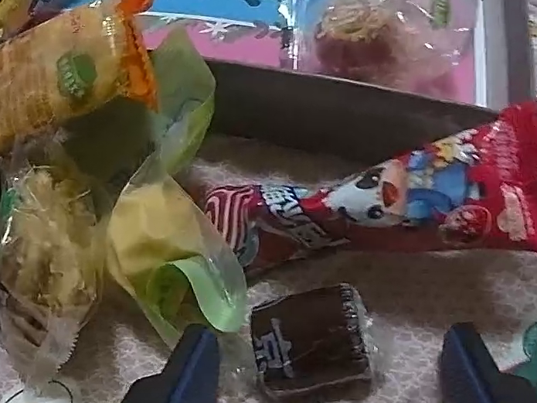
**Question:** Sliding the orange-ended cracker pack away from the brown wrapped cake? Push it right or left, as the camera sees it?
**Answer:** left

**Question:** Does a band rising from the image's bottom edge touch the brown wrapped cake before it touches the orange-ended cracker pack?
**Answer:** yes

**Question:** Going from the bottom of the image toward the top, which do you get to later: the red candy packet at pixel (x=416, y=196) or the brown wrapped cake?
**Answer:** the red candy packet

**Question:** Suppose the orange-ended cracker pack was accidentally set down in the red candy packet at pixel (x=416, y=196)'s spot. To return it, should it go left or right in this view?
**Answer:** left

**Question:** Counting objects from the left edge of the photo, would the brown wrapped cake be counted before the red candy packet at pixel (x=416, y=196)?
**Answer:** yes

